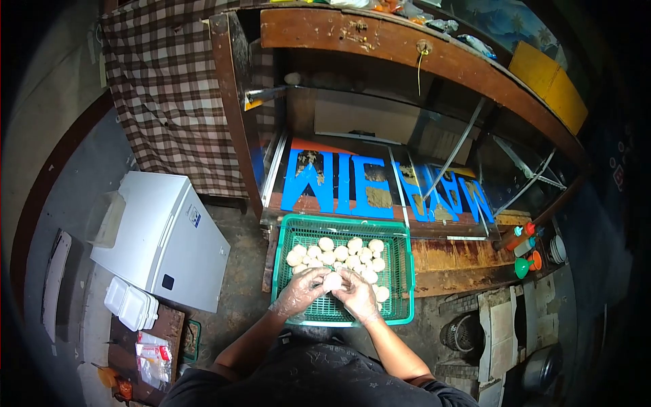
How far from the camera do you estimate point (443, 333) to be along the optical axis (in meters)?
1.19

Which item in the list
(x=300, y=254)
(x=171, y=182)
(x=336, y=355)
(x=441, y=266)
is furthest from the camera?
(x=171, y=182)

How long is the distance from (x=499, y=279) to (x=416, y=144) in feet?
2.33

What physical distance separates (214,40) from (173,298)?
0.99m

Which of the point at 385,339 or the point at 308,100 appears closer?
the point at 385,339

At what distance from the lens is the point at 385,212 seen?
1.979ft

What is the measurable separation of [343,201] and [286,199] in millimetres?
167

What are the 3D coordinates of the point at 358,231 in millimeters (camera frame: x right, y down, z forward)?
(106, 84, 563)

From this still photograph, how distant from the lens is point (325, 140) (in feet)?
2.67

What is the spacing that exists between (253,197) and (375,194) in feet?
1.20

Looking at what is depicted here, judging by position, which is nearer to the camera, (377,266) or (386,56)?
(386,56)

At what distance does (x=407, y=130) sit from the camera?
2.471 ft

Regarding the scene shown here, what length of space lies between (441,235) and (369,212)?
25.3cm

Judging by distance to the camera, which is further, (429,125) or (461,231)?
(429,125)

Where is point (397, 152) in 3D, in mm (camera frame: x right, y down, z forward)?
(310, -195, 788)

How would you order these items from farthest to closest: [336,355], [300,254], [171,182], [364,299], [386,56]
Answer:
[171,182] > [300,254] > [364,299] > [336,355] > [386,56]

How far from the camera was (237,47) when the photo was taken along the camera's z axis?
0.24m

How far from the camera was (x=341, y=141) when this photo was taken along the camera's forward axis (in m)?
0.81

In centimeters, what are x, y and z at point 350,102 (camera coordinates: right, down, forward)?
(11.2, -36.7, 71.2)

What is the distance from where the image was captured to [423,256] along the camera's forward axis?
0.67 meters

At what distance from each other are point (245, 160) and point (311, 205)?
9.51 inches

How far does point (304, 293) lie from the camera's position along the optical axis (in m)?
0.43

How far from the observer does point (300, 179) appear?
0.65 meters
